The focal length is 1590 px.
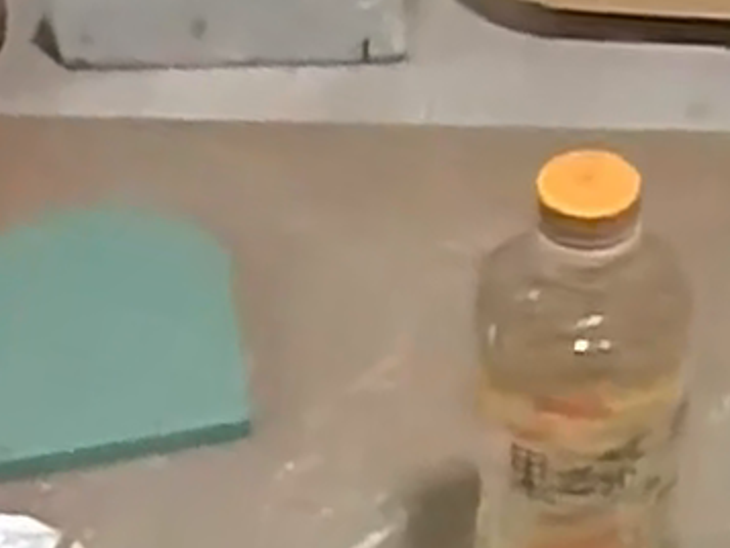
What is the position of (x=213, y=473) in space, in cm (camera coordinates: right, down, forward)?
(-6.6, 8.6, 68.3)

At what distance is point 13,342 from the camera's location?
0.717m

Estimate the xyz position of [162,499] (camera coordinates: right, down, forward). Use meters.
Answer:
(-0.087, 0.097, 0.676)

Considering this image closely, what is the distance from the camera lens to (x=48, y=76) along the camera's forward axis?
974 mm

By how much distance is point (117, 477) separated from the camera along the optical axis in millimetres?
687

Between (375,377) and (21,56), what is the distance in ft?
1.221

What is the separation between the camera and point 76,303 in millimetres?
732

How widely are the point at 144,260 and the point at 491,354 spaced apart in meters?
0.295

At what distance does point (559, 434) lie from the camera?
0.483m

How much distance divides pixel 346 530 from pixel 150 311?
15.9 cm

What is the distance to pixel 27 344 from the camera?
28.26 inches

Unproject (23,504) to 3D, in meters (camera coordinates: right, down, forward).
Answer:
(-0.145, 0.098, 0.671)

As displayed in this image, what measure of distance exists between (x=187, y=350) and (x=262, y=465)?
80 millimetres

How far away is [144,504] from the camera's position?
2.213 ft

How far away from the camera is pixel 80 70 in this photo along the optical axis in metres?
0.969

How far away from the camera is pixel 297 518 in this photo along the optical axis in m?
0.651

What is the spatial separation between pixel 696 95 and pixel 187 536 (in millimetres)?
388
